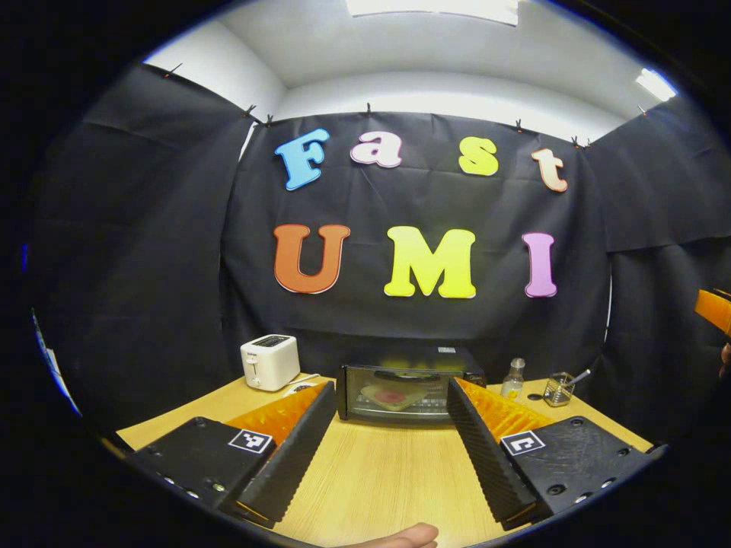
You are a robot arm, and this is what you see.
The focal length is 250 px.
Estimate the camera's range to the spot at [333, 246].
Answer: 90.5 centimetres
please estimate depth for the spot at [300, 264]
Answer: 91.4 centimetres
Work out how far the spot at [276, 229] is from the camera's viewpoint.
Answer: 92.6 centimetres
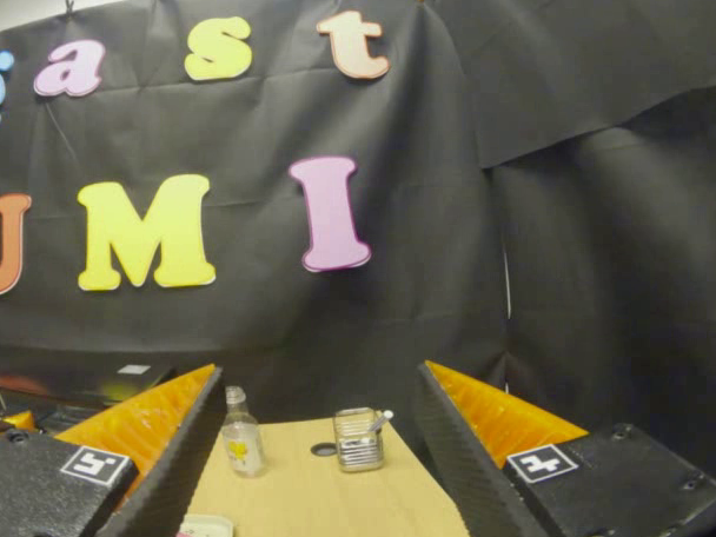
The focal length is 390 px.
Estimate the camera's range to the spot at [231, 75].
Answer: 87.9 centimetres
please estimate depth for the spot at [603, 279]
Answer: 68.8 centimetres
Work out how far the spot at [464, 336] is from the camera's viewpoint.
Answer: 97.4 centimetres
